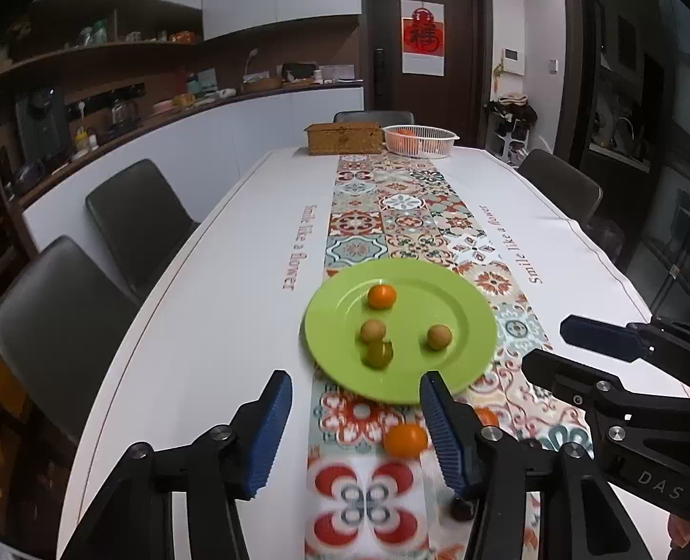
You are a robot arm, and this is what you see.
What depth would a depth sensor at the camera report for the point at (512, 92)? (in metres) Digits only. 1.66
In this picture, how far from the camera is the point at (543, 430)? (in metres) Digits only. 0.22
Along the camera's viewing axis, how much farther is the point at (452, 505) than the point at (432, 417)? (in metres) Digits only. 0.07
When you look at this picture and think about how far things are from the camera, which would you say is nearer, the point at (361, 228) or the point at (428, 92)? point at (361, 228)
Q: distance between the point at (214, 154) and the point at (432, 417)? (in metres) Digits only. 1.78
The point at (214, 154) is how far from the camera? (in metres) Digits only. 1.49
